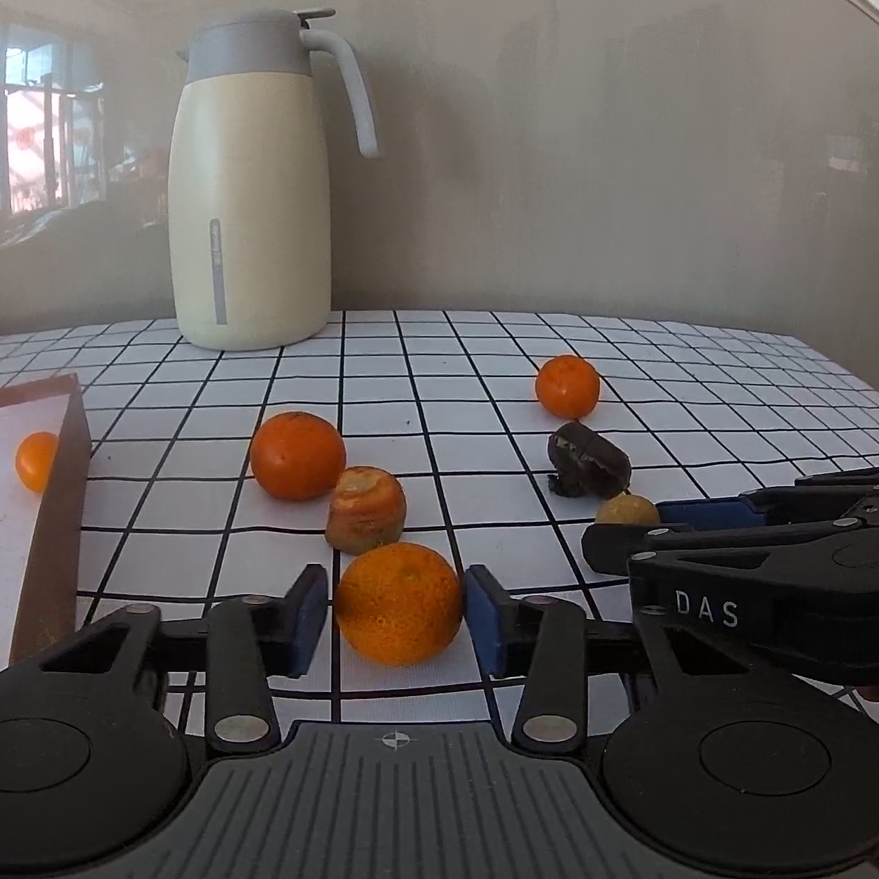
> If the gripper traveled in a straight line from the camera to each object, which trip would be longer, the round glossy orange at <297, 455> or the large orange at <398, 598>?
Options: the large orange | the round glossy orange
the round glossy orange
> By the rule that equal-sized things look smaller with distance, which of two equal-sized objects at these positions would seem largest, the large orange at <398, 598> or the round glossy orange at <297, 455>?
Options: the large orange | the round glossy orange
the large orange
